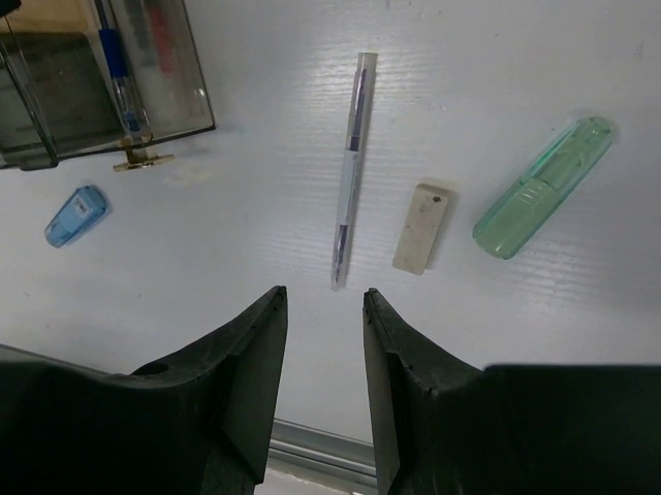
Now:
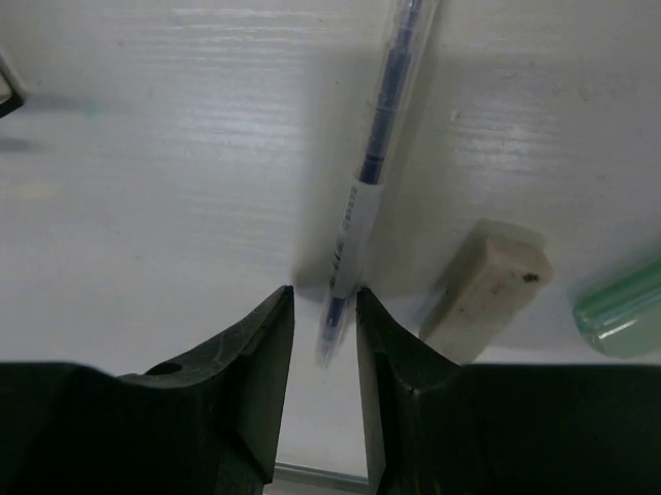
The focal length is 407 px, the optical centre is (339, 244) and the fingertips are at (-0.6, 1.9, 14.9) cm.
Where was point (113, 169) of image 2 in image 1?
[245, 162]
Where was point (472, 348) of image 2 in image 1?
[419, 255]
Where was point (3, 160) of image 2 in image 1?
[195, 159]
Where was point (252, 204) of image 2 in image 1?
[311, 176]
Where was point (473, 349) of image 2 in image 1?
[420, 257]
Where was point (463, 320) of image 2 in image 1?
[410, 234]
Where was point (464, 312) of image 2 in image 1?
[409, 228]
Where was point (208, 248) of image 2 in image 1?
[284, 206]
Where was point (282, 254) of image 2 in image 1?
[321, 207]
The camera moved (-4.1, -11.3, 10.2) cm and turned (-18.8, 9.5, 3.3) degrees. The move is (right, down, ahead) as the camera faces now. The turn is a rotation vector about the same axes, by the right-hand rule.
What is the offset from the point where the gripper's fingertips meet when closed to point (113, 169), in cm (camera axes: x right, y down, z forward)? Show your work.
Same point in image 1: (245, 162)
Lens distortion: small
With the camera's turn undone = (245, 162) rotated by (18.8, -9.5, -3.3) degrees = (141, 6)
Parallax in y = 6 − 169 = -163 px
Pixels from centre = 6 − 244 = -238 px
Depth = (focal length × move down − pixels from centre × move ahead) / parallax = (407 × (-11.3) − (-238) × 10.2) / (-163) = (-4599.1 − (-2427.6)) / (-163) = -2171.5 / (-163) = 13.3 cm
Right of the camera = (x − centre x) × depth / focal length = (113 − 339) × 13.3 / 407 = -7.4 cm
Down from the camera = (y − centre y) × depth / focal length = (169 − 244) × 13.3 / 407 = -2.5 cm
From the fingertips = (right, down, depth) − fingertips = (-7.4, -2.5, 13.3) − (-0.6, 1.9, 14.9) = (-6.8, -4.4, -1.6) cm
Between the fingers? no
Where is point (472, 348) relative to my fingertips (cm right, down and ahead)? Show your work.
Same point in image 1: (419, 255)
Lens distortion: small
With the camera's turn undone = (419, 255) rotated by (18.8, -9.5, -3.3) degrees = (349, 116)
Parallax in y = 116 − 348 = -232 px
Pixels from centre = 116 − 244 = -128 px
Depth = (focal length × move down − pixels from centre × move ahead) / parallax = (407 × (-11.3) − (-128) × 10.2) / (-232) = (-4599.1 − (-1305.6)) / (-232) = -3293.5 / (-232) = 14.2 cm
Right of the camera = (x − centre x) × depth / focal length = (472 − 339) × 14.2 / 407 = 4.6 cm
Down from the camera = (y − centre y) × depth / focal length = (348 − 244) × 14.2 / 407 = 3.6 cm
From the fingertips = (right, down, depth) − fingertips = (4.6, 3.6, 14.2) − (-0.6, 1.9, 14.9) = (5.2, 1.7, -0.7) cm
Between the fingers? no
